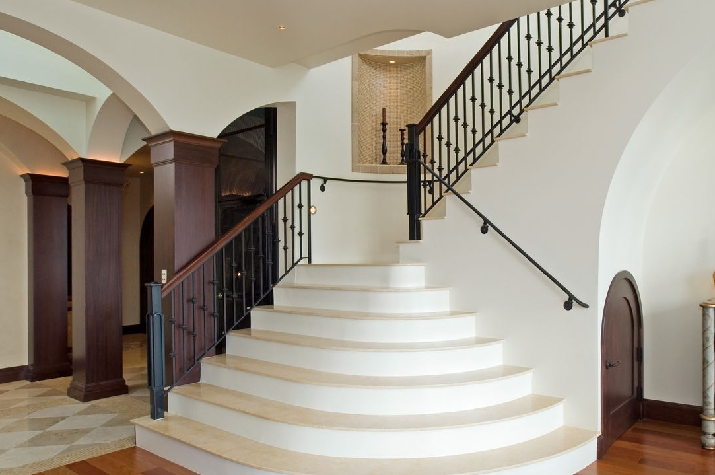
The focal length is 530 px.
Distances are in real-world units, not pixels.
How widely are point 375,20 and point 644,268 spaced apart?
289 cm

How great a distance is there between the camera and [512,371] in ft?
11.6

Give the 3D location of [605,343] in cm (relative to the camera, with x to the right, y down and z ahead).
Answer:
(168, 72, 337)

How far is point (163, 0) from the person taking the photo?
12.8 feet

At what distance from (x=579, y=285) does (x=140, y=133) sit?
526 centimetres

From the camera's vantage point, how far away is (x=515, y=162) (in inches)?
151

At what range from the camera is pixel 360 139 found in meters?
6.06

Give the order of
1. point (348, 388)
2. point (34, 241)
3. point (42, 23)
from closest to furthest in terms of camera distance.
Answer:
point (348, 388)
point (42, 23)
point (34, 241)

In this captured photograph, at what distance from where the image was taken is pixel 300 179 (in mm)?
5187

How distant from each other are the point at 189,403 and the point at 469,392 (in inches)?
80.0

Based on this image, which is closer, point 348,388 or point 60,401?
point 348,388

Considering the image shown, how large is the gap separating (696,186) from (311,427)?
3.33 m

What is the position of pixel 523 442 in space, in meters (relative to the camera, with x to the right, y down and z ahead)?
(1.02, 1.26, 3.11)

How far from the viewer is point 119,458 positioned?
3.75 metres

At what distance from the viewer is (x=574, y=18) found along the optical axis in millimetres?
4768

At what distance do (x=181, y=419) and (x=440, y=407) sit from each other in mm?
1909

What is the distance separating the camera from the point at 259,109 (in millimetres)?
5874

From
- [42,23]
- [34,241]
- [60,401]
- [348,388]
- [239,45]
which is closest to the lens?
[348,388]

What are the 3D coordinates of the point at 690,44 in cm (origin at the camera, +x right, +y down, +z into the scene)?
(203, -118, 301)

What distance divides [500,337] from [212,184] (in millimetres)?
2845

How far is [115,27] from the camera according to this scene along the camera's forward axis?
423cm

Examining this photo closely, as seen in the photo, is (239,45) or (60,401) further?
(60,401)

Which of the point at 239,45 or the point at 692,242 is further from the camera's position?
the point at 239,45
